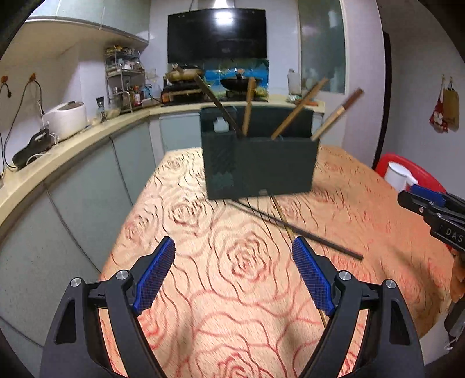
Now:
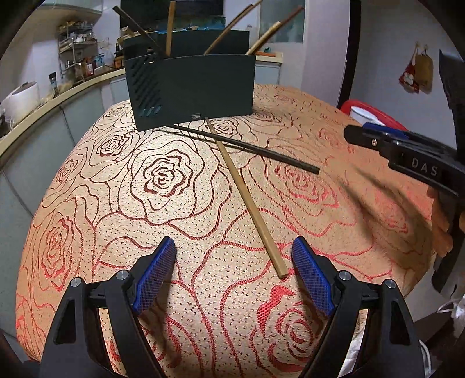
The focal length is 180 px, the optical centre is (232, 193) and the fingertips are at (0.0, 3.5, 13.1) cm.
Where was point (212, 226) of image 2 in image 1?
[289, 307]
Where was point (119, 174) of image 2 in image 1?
[203, 251]
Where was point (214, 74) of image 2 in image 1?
[284, 158]
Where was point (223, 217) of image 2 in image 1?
[296, 301]
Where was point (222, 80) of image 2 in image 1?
[290, 164]
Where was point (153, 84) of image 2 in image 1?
[230, 162]
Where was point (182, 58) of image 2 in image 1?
[259, 142]
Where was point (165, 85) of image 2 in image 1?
[241, 164]
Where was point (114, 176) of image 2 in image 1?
[198, 253]
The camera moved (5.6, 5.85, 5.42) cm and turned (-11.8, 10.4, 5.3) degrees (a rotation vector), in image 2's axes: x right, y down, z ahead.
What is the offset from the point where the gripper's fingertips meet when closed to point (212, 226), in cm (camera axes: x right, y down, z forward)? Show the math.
In image 1: (289, 307)
Lens distortion: too large to triangulate
Depth by eye ≈ 13.7 cm
Right of the camera = (x - centre x) · depth / focal length = (212 - 232) · 13.7 / 180 = -1.5 cm
Down from the camera = (y - centre y) · depth / focal length = (226 - 193) · 13.7 / 180 = 2.5 cm
From the fingertips = (right, down, depth) - fingertips = (-1.5, 2.5, 13.7) - (0.0, 3.5, 13.1) = (-1.5, -1.0, 0.6) cm
Is that point where the fingertips would close? maybe
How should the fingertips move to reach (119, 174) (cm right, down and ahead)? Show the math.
In image 1: (203, 251)
Lens distortion: too large to triangulate
Depth by eye ≈ 18.2 cm
Right of the camera ≈ -13.3 cm
Down from the camera ≈ -2.3 cm
From the fingertips = (right, down, depth) - fingertips = (-13.3, -2.3, 18.2) - (0.0, 3.5, 13.1) = (-13.3, -5.8, 5.1) cm
Is that point where the fingertips would close? no
